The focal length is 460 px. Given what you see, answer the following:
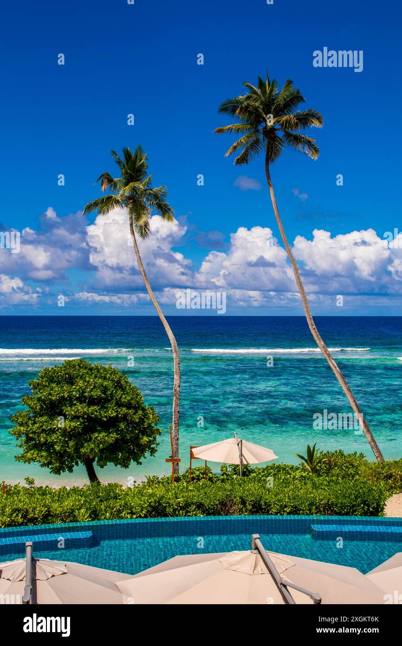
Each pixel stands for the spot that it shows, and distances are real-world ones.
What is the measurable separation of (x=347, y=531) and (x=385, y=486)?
5.71m

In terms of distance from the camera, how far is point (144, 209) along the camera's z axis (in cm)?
1928

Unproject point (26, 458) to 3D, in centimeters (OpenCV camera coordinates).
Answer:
(-558, 433, 1467)

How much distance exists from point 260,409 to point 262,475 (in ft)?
64.0

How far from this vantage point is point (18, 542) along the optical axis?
9898 millimetres

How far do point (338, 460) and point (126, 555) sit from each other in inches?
413

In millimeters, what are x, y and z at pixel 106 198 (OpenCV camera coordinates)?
(-3927, -5162, 19109)

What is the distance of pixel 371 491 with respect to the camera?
12.2 meters

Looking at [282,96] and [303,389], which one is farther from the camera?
[303,389]

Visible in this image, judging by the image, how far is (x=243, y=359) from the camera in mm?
62094

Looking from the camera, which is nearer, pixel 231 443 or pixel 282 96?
pixel 231 443

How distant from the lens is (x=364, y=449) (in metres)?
25.0

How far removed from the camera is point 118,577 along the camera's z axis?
694 cm

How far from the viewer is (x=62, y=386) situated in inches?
596

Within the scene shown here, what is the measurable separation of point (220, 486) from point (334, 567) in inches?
245

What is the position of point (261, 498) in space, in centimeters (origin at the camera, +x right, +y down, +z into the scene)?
(155, 452, 1187)

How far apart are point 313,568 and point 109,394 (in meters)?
9.97

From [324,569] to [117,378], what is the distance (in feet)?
34.6

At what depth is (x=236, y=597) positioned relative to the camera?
5590 millimetres

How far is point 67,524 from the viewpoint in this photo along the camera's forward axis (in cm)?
1066
